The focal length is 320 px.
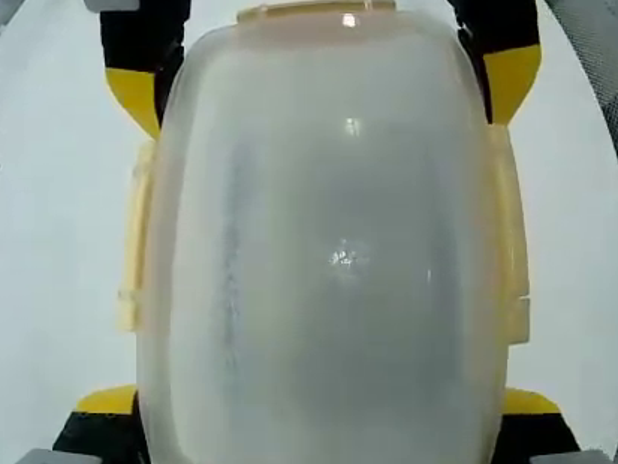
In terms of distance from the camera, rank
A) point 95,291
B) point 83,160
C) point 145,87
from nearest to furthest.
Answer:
point 145,87
point 95,291
point 83,160

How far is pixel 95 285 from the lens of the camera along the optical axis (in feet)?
0.554

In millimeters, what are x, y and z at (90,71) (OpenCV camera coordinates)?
(-216, -157, 225)

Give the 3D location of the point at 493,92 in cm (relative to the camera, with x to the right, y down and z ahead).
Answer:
(6.9, -5.4, 9.7)

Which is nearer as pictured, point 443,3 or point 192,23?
point 443,3

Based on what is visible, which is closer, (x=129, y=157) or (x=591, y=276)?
(x=591, y=276)

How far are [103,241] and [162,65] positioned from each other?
0.415 ft

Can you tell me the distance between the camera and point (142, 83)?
103mm

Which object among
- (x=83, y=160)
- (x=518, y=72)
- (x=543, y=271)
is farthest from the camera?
(x=83, y=160)

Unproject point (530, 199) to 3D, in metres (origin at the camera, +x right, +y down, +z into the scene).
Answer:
(0.115, -0.018, 0.136)

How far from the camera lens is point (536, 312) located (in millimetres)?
123

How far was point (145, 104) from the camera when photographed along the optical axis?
0.116 m

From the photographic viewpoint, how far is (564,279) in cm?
12.4

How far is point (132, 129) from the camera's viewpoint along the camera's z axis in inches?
7.46

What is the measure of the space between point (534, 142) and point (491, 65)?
85 millimetres

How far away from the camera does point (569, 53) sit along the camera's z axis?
0.151 metres

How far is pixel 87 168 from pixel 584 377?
348 millimetres

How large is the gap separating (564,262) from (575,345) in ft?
0.149

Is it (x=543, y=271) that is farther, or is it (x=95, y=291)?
(x=95, y=291)

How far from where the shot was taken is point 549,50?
154 millimetres

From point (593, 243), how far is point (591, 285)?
0.024 m

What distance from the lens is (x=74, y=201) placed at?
18.8 cm

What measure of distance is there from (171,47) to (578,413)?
0.849ft
